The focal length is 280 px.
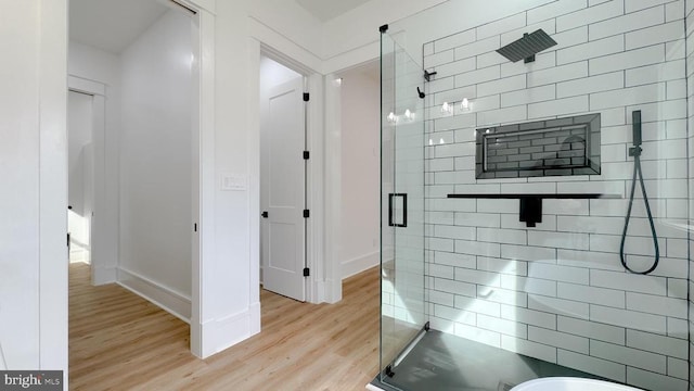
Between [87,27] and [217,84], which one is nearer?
[217,84]

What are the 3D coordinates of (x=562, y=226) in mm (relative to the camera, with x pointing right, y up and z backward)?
(1377, -198, -1798)

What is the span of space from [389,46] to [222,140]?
136 cm

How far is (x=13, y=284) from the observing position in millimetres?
1203

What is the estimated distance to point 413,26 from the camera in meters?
2.25

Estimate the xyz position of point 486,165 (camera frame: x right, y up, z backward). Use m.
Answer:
(1.02, 0.22, -2.05)

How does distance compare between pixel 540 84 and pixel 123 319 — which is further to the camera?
pixel 123 319

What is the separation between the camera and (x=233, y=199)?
7.05 feet

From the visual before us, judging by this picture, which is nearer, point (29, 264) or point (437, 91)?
point (29, 264)

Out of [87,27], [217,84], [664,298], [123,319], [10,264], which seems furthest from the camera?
[87,27]

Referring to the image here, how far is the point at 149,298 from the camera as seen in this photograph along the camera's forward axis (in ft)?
9.92

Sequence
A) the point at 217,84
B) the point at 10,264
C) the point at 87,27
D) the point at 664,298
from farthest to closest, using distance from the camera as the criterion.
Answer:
the point at 87,27, the point at 217,84, the point at 664,298, the point at 10,264

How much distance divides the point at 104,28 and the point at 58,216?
2.83 metres

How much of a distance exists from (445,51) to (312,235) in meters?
2.04

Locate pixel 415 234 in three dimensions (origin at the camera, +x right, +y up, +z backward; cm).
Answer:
(52, -29, -214)

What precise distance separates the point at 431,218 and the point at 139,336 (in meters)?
2.53

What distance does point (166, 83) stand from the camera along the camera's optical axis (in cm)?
279

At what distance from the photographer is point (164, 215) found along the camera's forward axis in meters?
2.82

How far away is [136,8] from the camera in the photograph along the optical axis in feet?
8.96

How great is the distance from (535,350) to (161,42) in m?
4.22

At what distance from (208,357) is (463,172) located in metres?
2.27

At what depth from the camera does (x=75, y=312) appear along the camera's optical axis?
2674 mm

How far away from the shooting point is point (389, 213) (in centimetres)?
183
